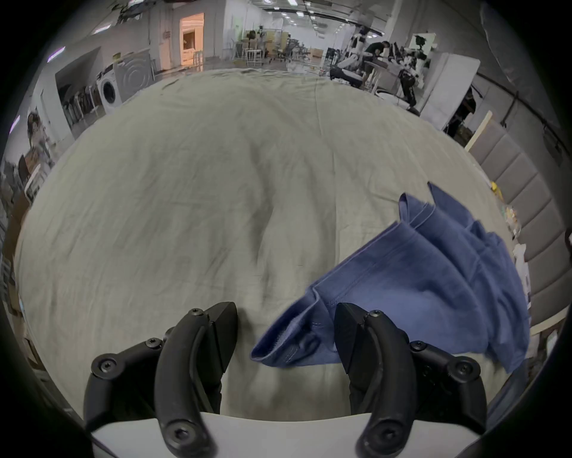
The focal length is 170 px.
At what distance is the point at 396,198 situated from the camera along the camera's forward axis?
0.163 m

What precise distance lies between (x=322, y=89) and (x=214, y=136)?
391 millimetres

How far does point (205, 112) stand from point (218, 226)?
0.226 meters

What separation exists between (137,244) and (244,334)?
0.113 metres

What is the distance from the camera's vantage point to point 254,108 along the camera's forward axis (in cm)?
23.2

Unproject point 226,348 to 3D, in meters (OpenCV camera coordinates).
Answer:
(-0.039, 0.077, 0.088)

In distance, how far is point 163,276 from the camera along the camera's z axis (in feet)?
0.327

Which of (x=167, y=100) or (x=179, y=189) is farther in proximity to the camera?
(x=167, y=100)

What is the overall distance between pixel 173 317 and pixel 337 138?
0.868 ft

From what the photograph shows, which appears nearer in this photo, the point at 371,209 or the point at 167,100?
the point at 371,209

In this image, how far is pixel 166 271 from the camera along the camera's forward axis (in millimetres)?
102

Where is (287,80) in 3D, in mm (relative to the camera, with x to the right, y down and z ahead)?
(3, -448, 384)

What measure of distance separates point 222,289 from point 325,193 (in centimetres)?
11.9

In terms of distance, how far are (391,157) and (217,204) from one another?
0.248m

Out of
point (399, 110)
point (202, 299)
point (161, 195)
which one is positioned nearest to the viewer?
point (202, 299)

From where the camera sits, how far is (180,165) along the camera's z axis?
14.9 cm

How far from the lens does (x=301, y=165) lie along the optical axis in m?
0.167

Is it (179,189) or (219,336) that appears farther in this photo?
(179,189)

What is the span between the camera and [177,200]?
0.426 ft

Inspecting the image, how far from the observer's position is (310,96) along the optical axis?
1.004 ft

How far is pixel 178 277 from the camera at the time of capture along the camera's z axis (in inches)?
4.02

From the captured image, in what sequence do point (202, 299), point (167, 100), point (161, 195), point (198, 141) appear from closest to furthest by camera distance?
point (202, 299) < point (161, 195) < point (198, 141) < point (167, 100)

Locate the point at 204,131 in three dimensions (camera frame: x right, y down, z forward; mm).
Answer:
(-108, -129, 183)
